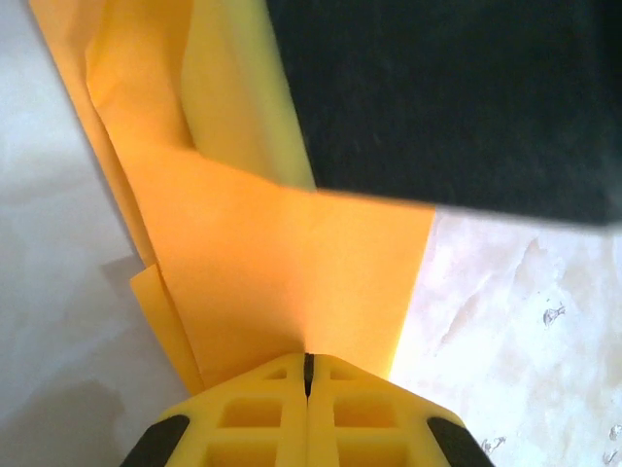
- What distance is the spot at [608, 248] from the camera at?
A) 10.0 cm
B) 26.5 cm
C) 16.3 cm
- C
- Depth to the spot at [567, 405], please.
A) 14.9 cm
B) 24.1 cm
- A
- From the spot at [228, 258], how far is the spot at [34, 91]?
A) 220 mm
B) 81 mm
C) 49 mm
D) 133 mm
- C
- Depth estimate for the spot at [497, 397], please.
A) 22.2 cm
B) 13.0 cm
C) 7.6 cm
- B
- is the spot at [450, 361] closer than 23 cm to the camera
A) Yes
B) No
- A
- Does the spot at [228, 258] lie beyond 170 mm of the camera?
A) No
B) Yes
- A
